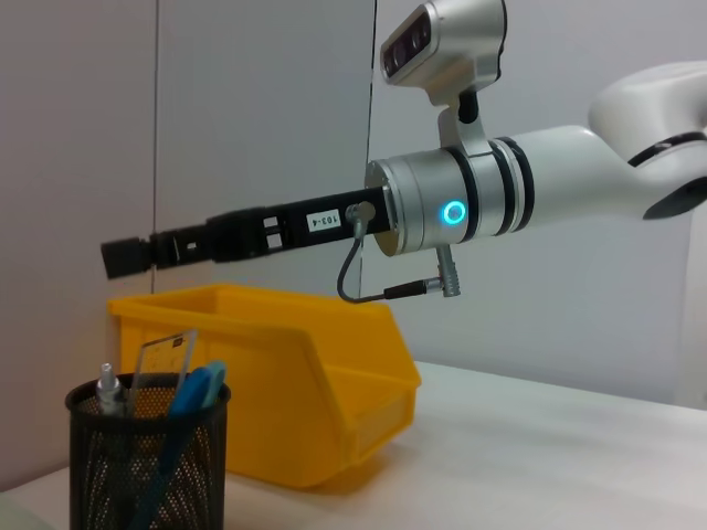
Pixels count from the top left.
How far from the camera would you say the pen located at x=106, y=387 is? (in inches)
The pen located at x=106, y=387 lies at roughly 13.8 in from the camera.

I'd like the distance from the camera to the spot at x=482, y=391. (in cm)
The spot at x=482, y=391 sits 75.9 cm from the camera.

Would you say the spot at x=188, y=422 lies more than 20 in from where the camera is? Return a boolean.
false

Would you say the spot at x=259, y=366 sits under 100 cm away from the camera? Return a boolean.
true

